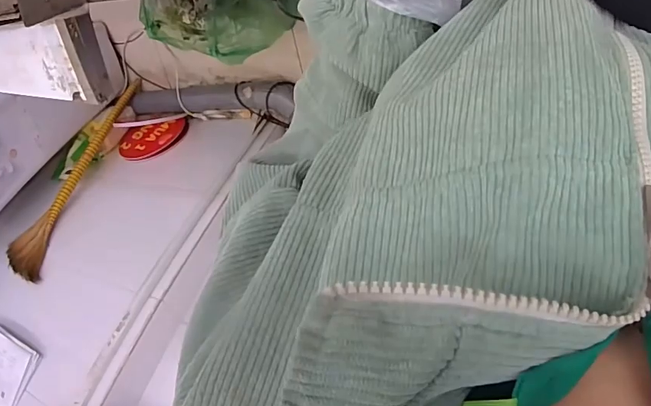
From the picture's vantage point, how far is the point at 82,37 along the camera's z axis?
0.545 metres

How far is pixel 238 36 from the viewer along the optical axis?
4.219ft

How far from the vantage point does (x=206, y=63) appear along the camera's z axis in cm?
168.7

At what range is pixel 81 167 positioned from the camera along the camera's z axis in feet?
5.302

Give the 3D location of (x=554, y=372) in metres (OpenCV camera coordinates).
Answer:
(0.070, 0.058, 0.133)

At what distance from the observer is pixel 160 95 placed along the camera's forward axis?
5.883ft

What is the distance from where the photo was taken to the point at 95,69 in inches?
23.04

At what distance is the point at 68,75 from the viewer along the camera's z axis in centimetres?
57.8

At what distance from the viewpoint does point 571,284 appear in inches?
5.73

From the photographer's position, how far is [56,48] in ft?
1.779

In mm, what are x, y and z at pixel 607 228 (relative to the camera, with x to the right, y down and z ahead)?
(98, 12, 146)
